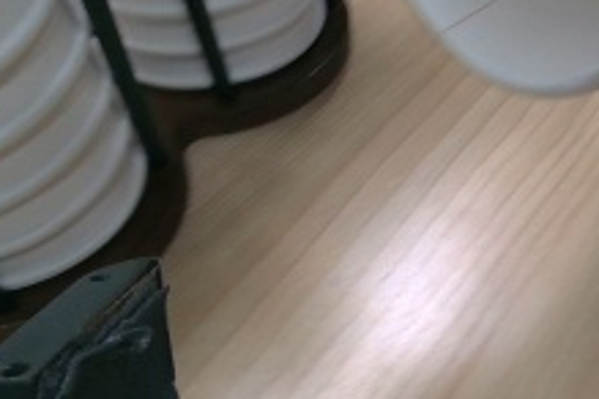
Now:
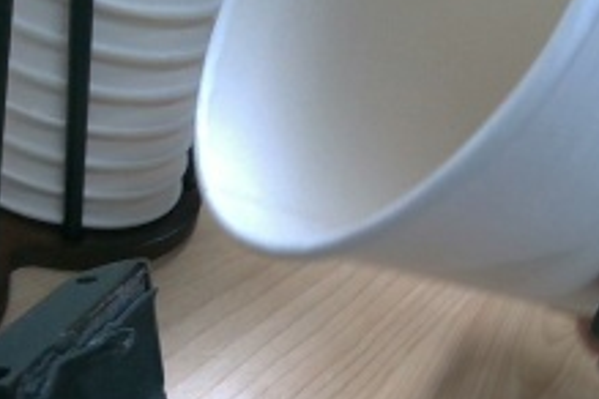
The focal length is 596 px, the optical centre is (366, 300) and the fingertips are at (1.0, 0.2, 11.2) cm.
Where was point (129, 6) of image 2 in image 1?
out of view
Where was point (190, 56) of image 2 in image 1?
out of view
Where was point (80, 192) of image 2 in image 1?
[217, 45]
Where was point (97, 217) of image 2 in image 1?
[244, 68]
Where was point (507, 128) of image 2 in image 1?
out of view
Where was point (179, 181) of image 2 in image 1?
out of view
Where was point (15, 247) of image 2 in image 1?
[176, 122]
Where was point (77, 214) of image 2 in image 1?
[223, 71]
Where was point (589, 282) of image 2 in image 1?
out of view
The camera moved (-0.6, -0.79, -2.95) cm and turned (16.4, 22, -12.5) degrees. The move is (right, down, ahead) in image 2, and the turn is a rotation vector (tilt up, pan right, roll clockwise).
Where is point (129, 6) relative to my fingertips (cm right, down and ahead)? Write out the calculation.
In image 1: out of view, so can't triangulate
Depth by eye ≈ 18.0 cm
Right of the camera = (x − centre x) × depth ÷ focal length = (129 − 366) × 18.0 ÷ 596 = -7.2 cm
Down from the camera = (y − centre y) × depth ÷ focal length = (6 − 300) × 18.0 ÷ 596 = -8.9 cm
Offset = (right, down, depth) − fingertips = (-7.2, -8.9, 18.0) − (1.0, 0.2, 11.2) = (-8.2, -9.1, 6.8) cm
Is that point where the fingertips would close? no
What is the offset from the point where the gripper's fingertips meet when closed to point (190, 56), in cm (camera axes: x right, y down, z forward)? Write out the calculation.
In image 1: out of view, so can't triangulate
Depth by eye ≈ 20.8 cm
Right of the camera = (x − centre x) × depth ÷ focal length = (190 − 366) × 20.8 ÷ 596 = -6.1 cm
Down from the camera = (y − centre y) × depth ÷ focal length = (56 − 300) × 20.8 ÷ 596 = -8.5 cm
Offset = (right, down, depth) − fingertips = (-6.1, -8.5, 20.8) − (1.0, 0.2, 11.2) = (-7.1, -8.7, 9.6) cm
Is that point where the fingertips would close? no
